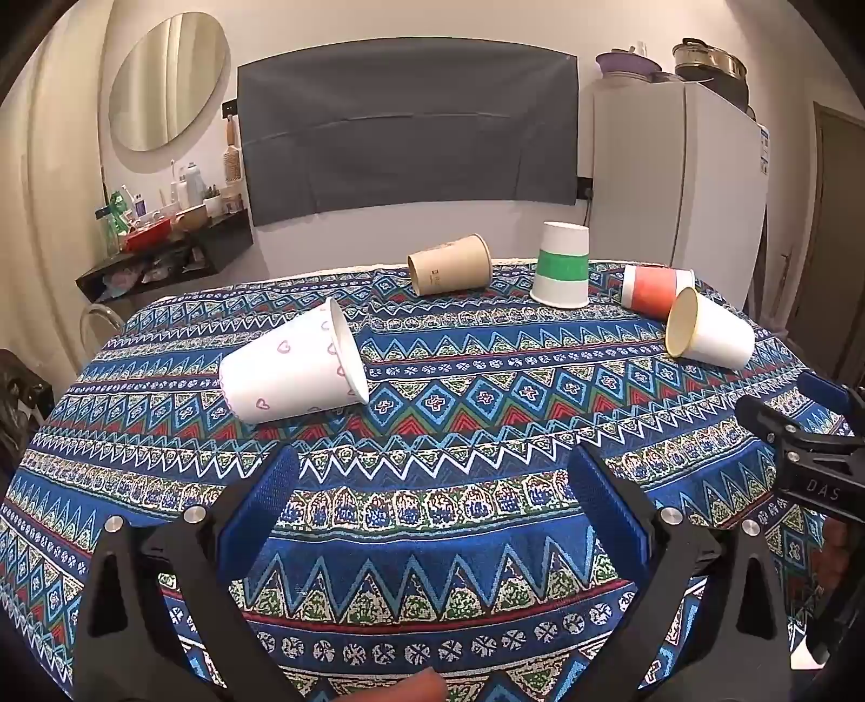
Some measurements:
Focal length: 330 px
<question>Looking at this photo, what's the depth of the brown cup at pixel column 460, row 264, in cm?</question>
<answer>36.9 cm.</answer>
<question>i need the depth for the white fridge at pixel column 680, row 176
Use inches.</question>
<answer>24.1 in.</answer>
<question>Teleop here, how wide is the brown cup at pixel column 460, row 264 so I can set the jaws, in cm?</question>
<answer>5.6 cm.</answer>
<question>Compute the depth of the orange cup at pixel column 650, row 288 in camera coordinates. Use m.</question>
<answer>0.321 m.</answer>
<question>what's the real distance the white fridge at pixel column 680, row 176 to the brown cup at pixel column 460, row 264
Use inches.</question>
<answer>30.8 in.</answer>
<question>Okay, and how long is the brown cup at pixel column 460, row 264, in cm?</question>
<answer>9.4 cm.</answer>
